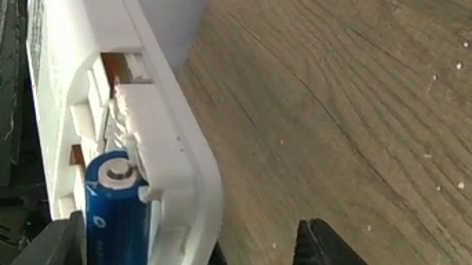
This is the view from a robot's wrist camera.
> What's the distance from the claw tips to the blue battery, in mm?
26 mm
